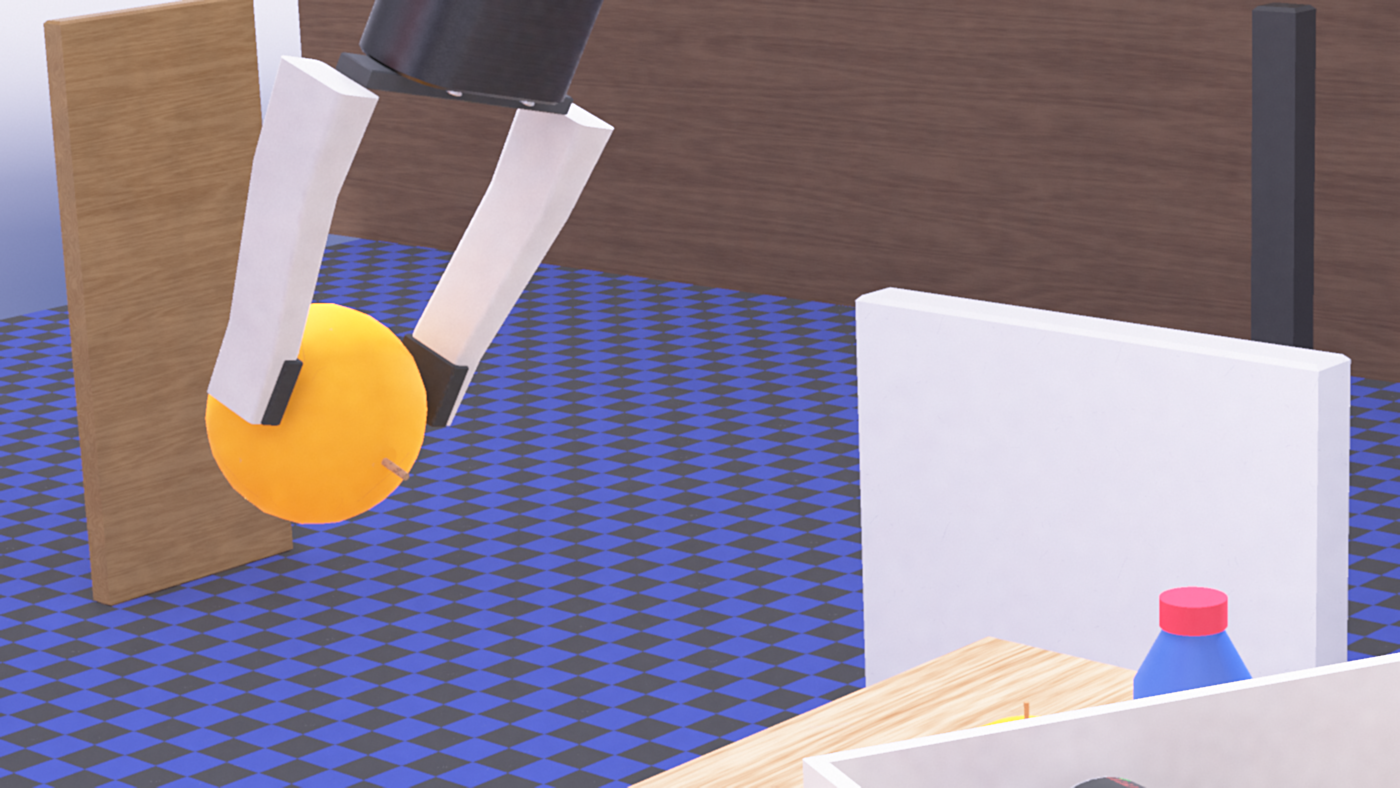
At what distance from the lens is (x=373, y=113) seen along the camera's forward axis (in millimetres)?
6566

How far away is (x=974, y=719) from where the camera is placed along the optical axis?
1637 mm

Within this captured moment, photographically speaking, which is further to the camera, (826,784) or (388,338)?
(826,784)

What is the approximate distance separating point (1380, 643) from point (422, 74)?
10.295ft

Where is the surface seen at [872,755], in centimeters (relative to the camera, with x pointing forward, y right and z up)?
(125.4, 6.8, -14.2)

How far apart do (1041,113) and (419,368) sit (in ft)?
14.922

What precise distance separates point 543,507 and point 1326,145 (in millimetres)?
1452

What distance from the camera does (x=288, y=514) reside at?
3.244 feet

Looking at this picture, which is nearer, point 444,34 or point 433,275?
point 444,34

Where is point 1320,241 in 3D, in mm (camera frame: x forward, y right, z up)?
(5193, 1007, 248)

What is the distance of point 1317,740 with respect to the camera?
1331mm

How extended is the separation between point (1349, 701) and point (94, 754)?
257.4cm

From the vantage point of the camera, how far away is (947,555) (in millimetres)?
2631

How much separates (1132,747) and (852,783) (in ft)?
0.455

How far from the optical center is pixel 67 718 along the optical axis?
12.546 ft

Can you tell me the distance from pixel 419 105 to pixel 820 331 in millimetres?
1217

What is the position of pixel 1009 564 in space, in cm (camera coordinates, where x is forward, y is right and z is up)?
(258.8, 25.0, -13.8)

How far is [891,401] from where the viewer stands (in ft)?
8.656

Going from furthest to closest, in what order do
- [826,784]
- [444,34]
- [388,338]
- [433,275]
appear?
1. [433,275]
2. [826,784]
3. [388,338]
4. [444,34]

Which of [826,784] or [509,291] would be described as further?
[826,784]

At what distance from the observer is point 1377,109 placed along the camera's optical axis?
507.6 cm

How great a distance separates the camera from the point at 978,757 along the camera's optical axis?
4.173 feet

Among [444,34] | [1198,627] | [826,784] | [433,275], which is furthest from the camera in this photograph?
[433,275]
